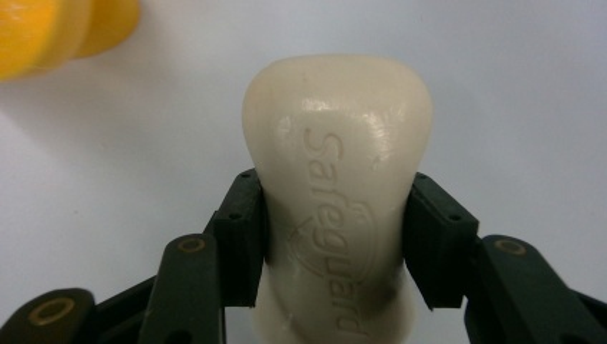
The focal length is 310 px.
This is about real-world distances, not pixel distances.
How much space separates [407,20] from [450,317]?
0.139 meters

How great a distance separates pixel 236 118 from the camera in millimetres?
133

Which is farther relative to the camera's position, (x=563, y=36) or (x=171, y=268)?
(x=563, y=36)

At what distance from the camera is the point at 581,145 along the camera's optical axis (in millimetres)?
146

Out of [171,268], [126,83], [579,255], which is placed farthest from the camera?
[579,255]

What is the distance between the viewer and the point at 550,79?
14.1cm

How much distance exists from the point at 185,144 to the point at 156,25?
0.050 meters

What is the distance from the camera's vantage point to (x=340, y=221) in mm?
78

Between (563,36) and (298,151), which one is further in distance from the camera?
(563,36)

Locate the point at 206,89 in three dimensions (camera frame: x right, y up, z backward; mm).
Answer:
(-41, 35, -131)

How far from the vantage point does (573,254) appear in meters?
0.151

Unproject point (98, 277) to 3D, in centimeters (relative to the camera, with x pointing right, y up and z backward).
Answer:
(-9.0, -4.6, -13.5)

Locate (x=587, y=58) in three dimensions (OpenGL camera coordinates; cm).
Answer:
(13.0, 5.2, -14.2)

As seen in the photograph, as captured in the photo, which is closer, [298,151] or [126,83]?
[298,151]

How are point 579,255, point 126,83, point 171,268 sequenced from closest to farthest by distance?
1. point 171,268
2. point 126,83
3. point 579,255

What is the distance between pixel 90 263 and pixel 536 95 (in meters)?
0.213

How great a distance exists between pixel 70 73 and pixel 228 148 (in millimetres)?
70

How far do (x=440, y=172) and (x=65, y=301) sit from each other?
138mm

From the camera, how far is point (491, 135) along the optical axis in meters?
0.142

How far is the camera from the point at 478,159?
0.468 feet

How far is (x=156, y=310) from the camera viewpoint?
5.0 cm

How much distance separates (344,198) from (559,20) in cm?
14.3

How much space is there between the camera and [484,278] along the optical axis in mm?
63
